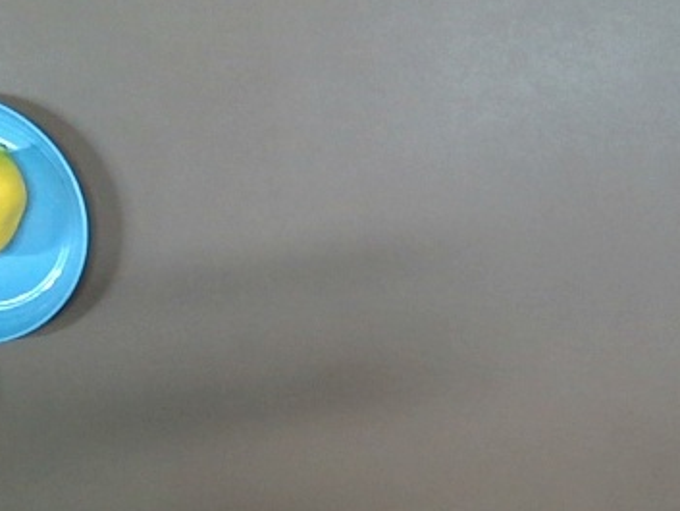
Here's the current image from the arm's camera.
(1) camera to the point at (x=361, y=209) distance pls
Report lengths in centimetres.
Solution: 60.8 cm from the camera.
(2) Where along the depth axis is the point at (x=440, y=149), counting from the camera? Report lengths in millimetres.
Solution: It's 593 mm away.
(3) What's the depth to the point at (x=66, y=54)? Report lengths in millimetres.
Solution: Roughly 624 mm.
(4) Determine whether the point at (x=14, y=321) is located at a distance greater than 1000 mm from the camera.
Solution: No
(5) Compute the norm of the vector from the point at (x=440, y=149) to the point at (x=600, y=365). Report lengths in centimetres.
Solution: approx 22.3 cm
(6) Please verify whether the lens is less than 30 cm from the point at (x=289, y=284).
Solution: No
